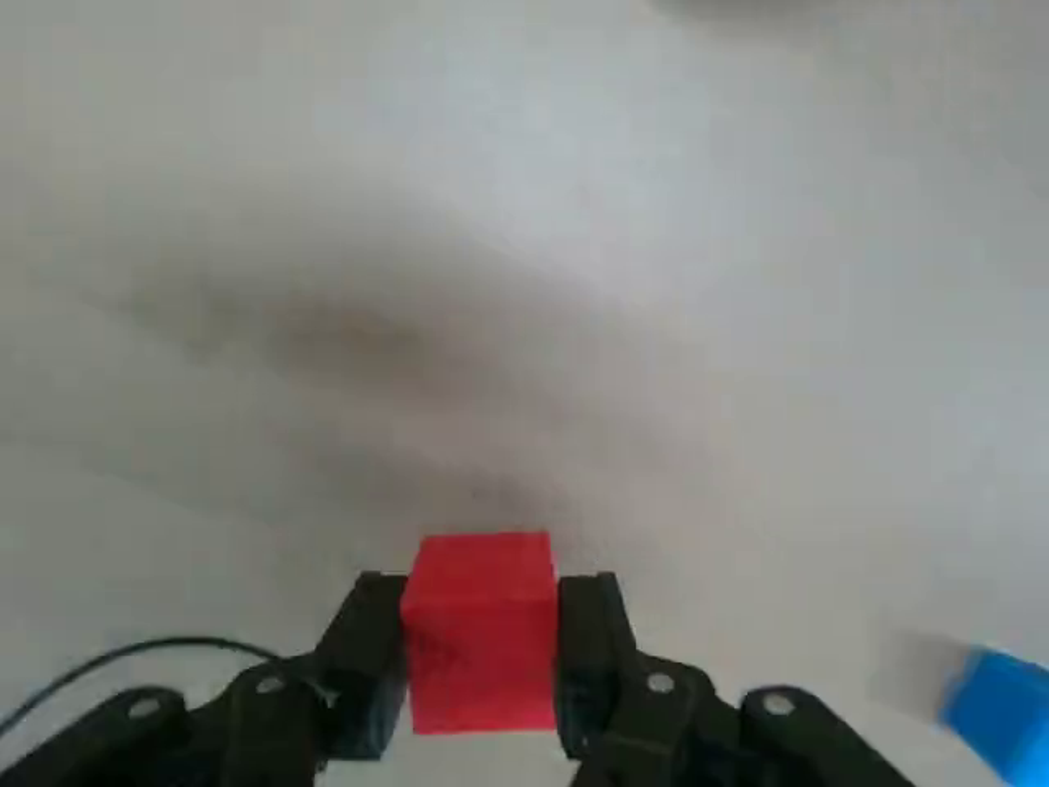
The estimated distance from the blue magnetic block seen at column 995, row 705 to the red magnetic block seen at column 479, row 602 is 23.3 centimeters.
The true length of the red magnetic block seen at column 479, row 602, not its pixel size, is 4.4 centimeters.
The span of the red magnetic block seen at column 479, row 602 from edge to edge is 2.9 centimeters.
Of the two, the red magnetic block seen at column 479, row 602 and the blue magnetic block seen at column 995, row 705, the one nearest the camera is the red magnetic block.
